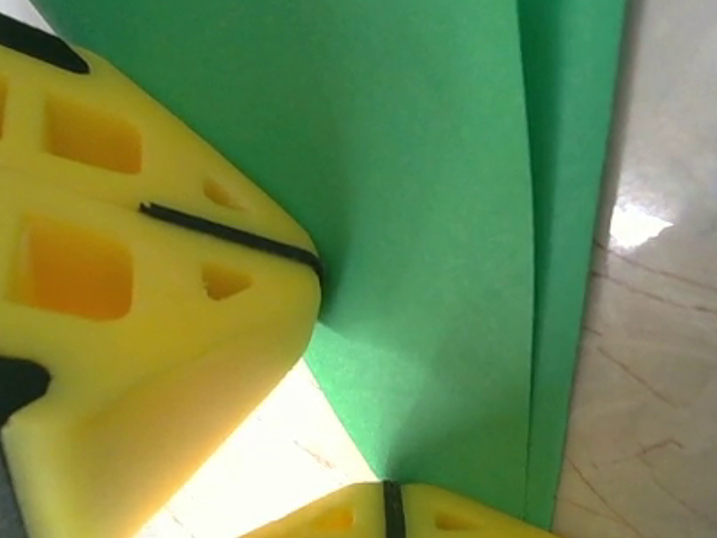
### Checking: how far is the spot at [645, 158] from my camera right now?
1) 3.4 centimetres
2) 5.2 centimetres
2)

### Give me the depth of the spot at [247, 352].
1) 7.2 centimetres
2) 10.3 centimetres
1)

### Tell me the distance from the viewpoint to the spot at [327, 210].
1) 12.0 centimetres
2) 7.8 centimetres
2)

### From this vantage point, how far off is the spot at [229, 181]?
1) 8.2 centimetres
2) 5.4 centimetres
1)

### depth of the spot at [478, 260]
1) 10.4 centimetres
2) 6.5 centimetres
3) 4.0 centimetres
2)

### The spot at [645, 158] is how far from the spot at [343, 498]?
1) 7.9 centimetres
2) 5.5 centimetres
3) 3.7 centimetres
2)

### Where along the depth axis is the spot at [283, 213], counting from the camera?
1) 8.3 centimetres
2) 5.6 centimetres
1)

